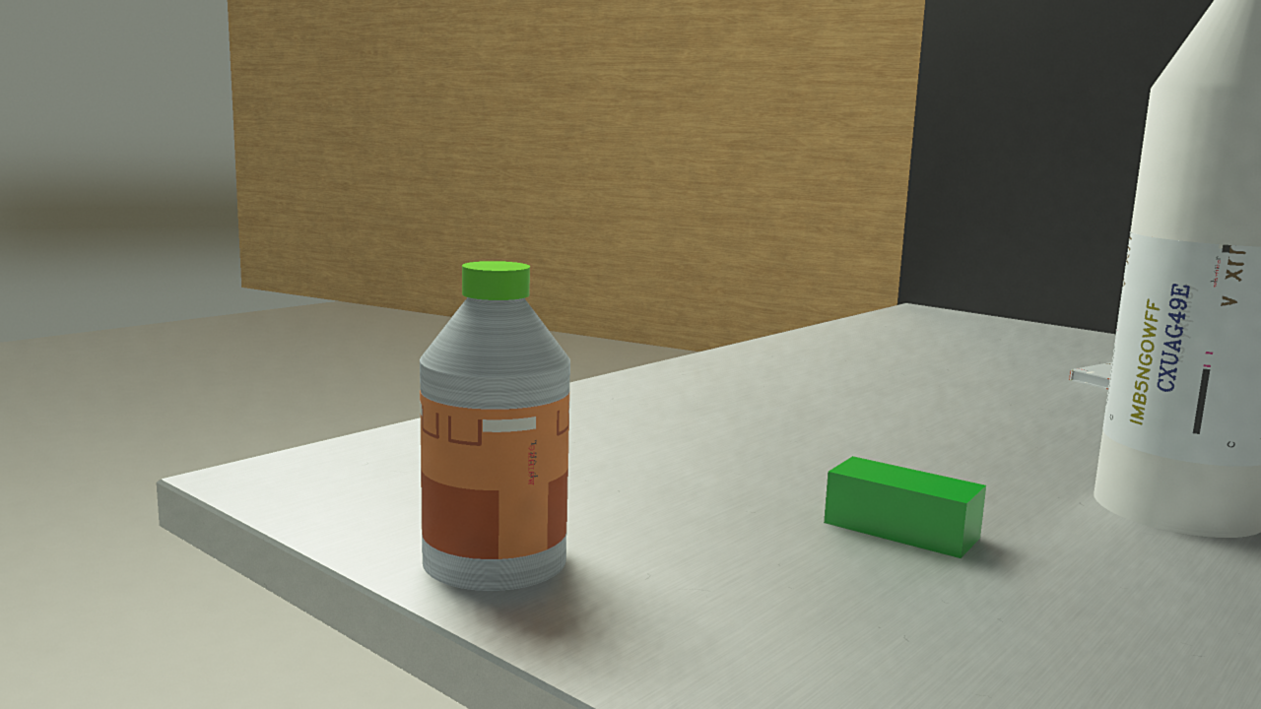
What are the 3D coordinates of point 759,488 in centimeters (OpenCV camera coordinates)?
(7.5, 7.8, 59.6)

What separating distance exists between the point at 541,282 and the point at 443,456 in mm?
4532

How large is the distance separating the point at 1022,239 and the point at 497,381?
0.891 m

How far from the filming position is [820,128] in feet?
13.762

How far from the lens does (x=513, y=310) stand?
0.450 metres

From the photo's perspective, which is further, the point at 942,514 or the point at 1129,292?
the point at 1129,292

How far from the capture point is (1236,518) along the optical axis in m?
0.544

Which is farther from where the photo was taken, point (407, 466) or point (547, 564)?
point (407, 466)

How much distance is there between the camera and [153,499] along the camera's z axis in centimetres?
266.4

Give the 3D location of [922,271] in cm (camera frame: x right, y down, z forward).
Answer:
(35.4, -10.1, 124.3)

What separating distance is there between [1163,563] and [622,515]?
27.3 cm

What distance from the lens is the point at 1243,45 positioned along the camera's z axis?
0.507 metres

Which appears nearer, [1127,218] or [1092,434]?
[1092,434]

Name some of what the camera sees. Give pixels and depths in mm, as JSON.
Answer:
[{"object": "bottle", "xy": [495, 438], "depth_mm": 440}]

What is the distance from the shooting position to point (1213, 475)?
53.9cm

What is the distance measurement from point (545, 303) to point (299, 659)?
10.374ft

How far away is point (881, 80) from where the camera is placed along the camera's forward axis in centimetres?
404.9

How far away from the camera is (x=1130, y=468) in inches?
22.22
